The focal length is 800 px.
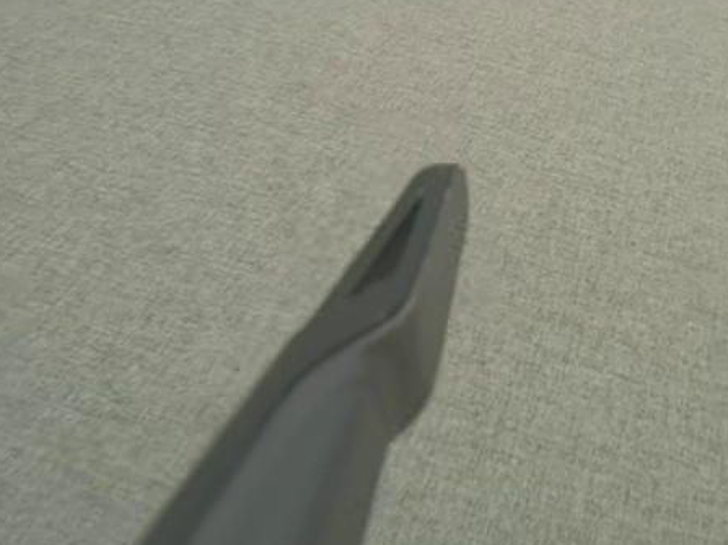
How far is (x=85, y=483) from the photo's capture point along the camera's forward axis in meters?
0.196

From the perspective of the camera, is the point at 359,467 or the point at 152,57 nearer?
the point at 359,467

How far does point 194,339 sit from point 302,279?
0.096ft

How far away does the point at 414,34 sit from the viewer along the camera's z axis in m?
0.307

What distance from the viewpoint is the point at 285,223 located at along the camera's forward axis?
0.788 feet

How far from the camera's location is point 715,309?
8.34 inches

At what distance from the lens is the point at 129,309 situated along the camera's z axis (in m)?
0.224

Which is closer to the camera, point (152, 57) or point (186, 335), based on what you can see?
point (186, 335)

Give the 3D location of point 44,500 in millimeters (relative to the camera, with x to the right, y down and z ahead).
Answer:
(-63, 45, 194)

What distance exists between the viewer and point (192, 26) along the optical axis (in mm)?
313

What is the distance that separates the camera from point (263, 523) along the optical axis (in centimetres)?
7.0

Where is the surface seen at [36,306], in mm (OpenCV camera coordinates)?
(-77, 7, 226)

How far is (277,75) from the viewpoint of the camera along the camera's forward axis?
0.289m

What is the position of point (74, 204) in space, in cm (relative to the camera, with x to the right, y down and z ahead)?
(-7.8, -2.1, 25.0)

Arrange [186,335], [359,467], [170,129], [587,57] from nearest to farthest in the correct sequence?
[359,467] < [186,335] < [170,129] < [587,57]

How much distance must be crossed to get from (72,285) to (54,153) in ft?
0.181

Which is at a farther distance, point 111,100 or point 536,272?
point 111,100

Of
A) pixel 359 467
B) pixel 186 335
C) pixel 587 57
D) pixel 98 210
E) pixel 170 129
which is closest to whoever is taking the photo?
pixel 359 467

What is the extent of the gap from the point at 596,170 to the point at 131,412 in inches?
5.76

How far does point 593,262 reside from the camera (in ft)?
0.737

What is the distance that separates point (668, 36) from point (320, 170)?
0.167m

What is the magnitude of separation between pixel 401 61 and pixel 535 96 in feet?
0.169

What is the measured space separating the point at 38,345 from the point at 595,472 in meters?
0.135
